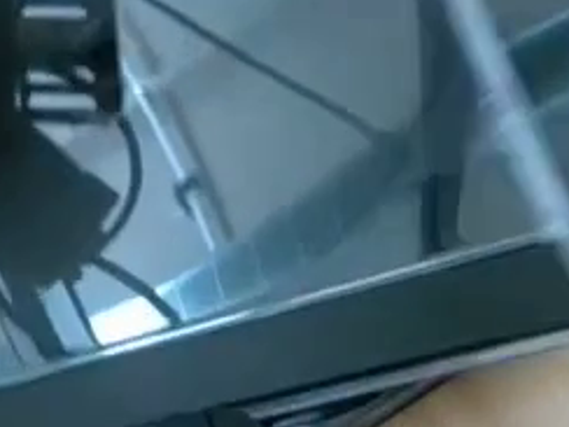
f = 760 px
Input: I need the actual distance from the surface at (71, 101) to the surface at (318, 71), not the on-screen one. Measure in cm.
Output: 5.6 centimetres
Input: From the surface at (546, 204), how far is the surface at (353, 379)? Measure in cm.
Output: 4.4 centimetres
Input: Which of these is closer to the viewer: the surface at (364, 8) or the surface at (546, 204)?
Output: the surface at (546, 204)
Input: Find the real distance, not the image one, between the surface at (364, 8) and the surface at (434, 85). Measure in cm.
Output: 2.5 centimetres
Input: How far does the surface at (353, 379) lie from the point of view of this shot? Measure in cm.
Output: 12.3 centimetres
